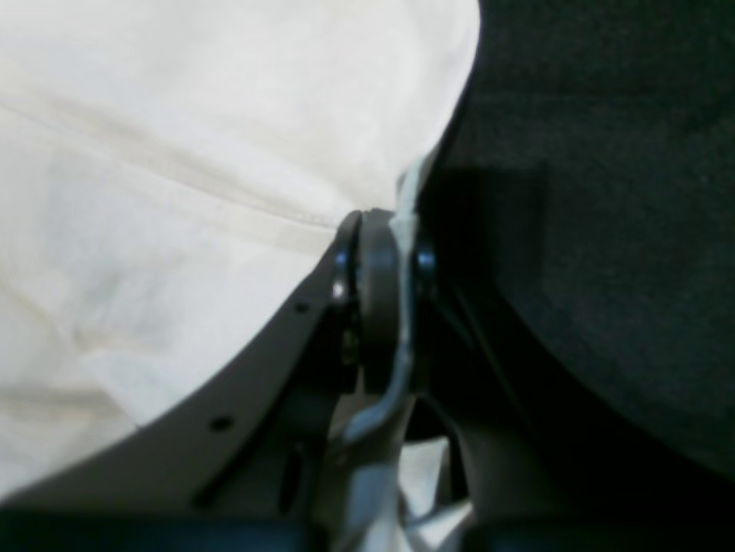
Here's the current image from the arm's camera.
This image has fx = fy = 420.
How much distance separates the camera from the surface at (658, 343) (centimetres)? 11.6 cm
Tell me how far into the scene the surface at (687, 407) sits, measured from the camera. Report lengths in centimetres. 12.1 cm
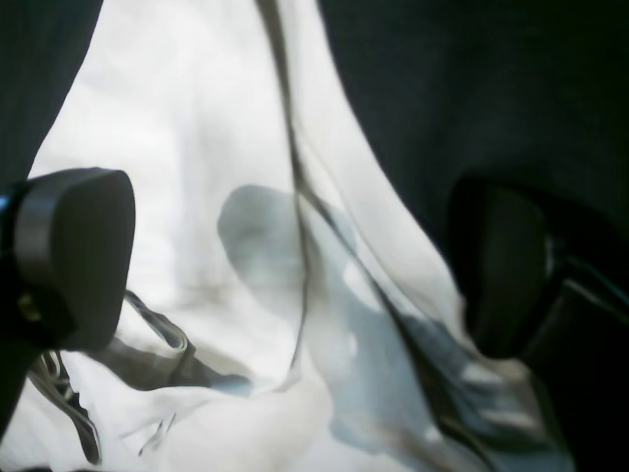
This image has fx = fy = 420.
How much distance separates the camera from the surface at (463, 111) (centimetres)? 10.1 cm
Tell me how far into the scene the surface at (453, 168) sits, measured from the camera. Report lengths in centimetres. 10.5 cm
